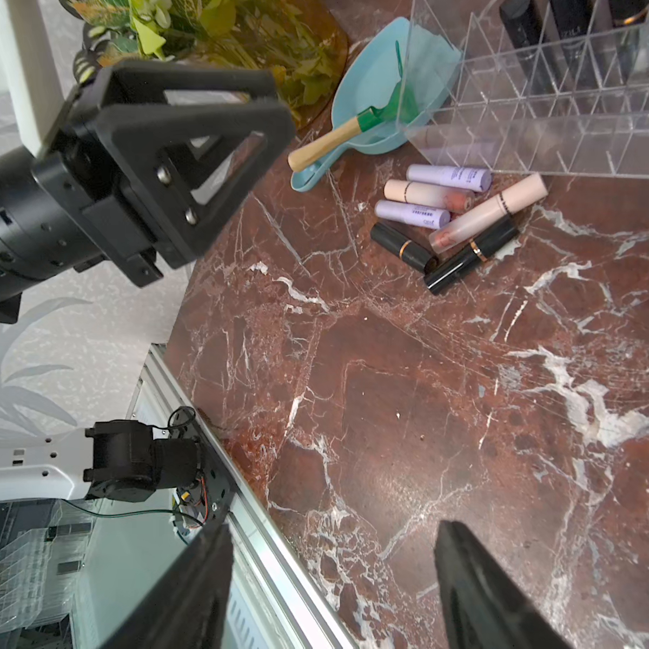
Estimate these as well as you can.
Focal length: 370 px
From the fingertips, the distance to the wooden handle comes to 39.6 cm.
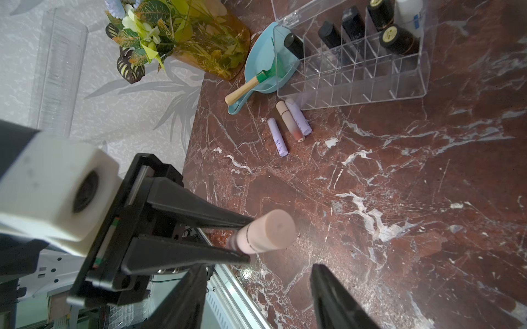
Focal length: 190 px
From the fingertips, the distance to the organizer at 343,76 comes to 30.1 cm.
